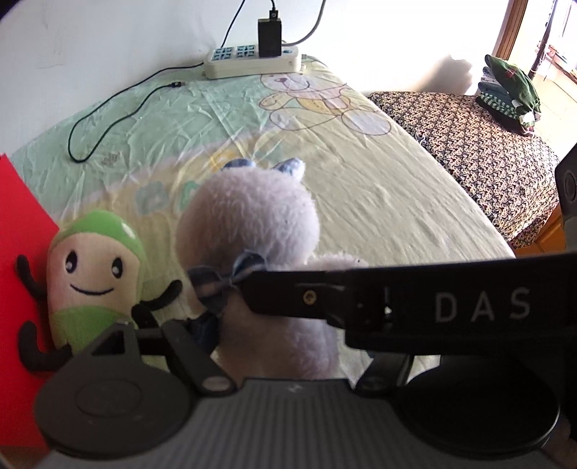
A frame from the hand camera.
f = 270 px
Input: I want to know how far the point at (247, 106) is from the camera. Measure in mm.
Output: roughly 323 mm
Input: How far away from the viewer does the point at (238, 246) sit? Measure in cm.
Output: roughly 11.2 cm
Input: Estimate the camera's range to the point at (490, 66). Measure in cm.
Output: roughly 58.1 cm
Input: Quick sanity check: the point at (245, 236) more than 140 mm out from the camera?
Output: no
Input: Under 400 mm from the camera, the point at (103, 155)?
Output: yes
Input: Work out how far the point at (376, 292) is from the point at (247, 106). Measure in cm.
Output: roughly 33.3 cm
